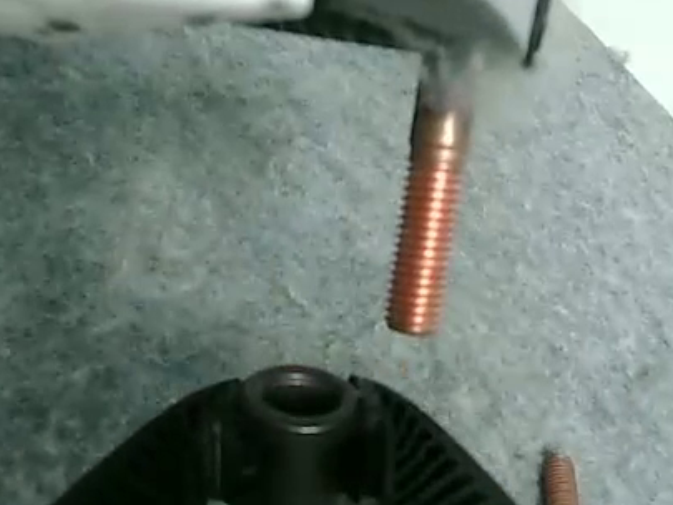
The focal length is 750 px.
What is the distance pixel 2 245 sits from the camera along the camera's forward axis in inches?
7.63

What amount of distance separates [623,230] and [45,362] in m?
0.257

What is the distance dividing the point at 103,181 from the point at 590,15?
0.351 metres

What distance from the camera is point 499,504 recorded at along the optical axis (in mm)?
94

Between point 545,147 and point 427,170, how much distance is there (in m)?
0.256

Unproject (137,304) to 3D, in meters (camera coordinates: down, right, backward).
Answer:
(0.014, -0.053, -0.200)

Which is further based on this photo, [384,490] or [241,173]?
[241,173]

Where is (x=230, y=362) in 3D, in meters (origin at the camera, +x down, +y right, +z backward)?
(0.030, -0.029, -0.201)

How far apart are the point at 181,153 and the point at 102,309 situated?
0.067 meters

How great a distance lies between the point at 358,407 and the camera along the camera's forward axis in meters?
0.113

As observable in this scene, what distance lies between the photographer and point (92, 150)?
8.90 inches

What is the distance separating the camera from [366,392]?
4.68 inches

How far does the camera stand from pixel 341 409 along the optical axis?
0.363ft

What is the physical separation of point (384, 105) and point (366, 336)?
0.396 feet

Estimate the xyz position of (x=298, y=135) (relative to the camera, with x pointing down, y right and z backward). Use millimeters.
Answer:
(-43, -14, -274)

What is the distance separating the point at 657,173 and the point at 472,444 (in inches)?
9.02

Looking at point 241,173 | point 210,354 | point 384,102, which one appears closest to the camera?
point 210,354

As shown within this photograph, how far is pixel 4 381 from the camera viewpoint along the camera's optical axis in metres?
0.173

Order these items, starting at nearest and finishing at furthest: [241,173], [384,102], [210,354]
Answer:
[210,354] < [241,173] < [384,102]

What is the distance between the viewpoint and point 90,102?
0.781 ft

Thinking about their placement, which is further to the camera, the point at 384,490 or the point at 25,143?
the point at 25,143

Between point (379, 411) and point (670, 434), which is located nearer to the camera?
point (379, 411)

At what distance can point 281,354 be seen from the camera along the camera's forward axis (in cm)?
21.0
